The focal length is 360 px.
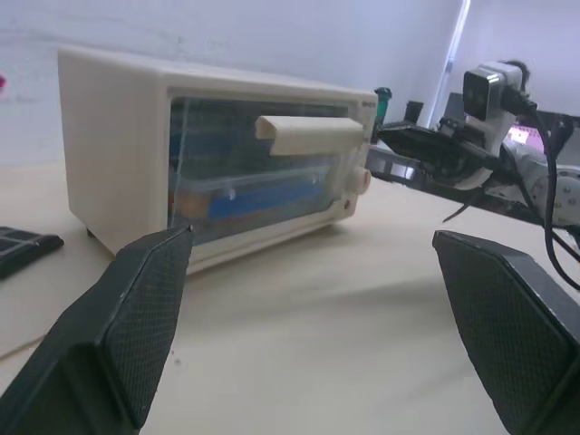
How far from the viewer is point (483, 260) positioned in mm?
78

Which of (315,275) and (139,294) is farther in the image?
(315,275)

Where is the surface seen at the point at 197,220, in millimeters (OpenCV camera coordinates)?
(-78, 1, 300)

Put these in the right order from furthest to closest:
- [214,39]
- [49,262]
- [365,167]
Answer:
[214,39], [365,167], [49,262]

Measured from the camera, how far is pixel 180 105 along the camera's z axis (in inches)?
9.64

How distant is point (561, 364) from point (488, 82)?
0.320 metres

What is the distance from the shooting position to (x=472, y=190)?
376 millimetres

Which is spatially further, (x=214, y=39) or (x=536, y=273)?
(x=214, y=39)

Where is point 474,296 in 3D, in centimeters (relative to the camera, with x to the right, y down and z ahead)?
(4.2, 1.8, 8.1)

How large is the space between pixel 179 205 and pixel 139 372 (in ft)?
0.744

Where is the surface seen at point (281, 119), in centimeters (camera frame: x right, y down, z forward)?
(-0.7, -8.4, 30.3)

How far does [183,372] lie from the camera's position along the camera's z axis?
227 mm

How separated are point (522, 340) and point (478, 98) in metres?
0.325

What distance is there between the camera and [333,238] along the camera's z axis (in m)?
0.448

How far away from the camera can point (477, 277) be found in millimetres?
80

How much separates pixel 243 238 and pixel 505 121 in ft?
0.892

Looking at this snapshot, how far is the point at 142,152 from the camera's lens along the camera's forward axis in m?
0.244

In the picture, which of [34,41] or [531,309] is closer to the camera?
[531,309]

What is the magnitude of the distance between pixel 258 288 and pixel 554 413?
0.278 meters

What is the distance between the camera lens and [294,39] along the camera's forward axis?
866 millimetres

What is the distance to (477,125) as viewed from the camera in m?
0.342

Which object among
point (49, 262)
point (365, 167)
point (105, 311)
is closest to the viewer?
point (105, 311)

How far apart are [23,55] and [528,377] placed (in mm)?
637
